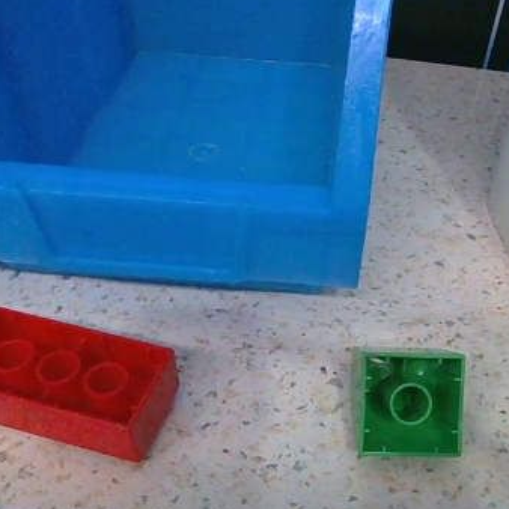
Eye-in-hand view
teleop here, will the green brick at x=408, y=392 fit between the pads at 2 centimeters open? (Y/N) N
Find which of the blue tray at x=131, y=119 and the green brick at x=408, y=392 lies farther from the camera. the blue tray
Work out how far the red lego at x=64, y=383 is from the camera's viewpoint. 6.9 inches
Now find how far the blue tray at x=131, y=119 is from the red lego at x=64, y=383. 7.6 inches
